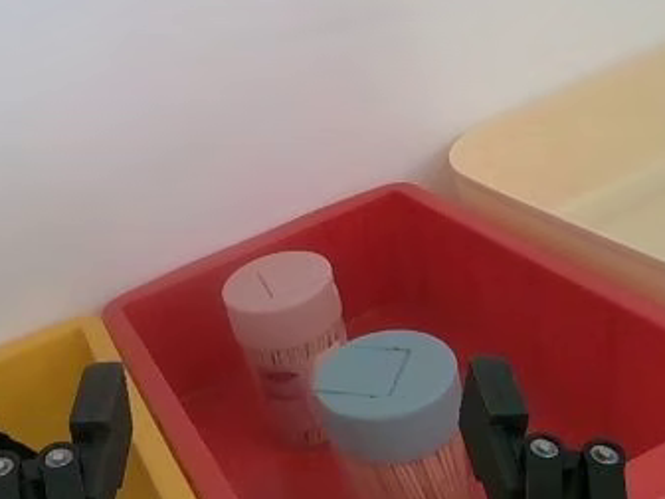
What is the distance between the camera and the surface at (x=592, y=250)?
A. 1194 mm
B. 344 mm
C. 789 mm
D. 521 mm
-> B
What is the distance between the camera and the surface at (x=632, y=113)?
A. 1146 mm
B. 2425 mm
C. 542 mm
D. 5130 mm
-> C
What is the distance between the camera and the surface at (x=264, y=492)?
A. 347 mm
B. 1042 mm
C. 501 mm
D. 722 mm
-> A
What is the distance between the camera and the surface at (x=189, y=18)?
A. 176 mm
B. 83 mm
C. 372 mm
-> C
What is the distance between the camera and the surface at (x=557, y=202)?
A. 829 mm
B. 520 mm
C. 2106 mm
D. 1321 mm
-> B
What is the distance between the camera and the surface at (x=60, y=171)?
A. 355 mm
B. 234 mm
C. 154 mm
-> A
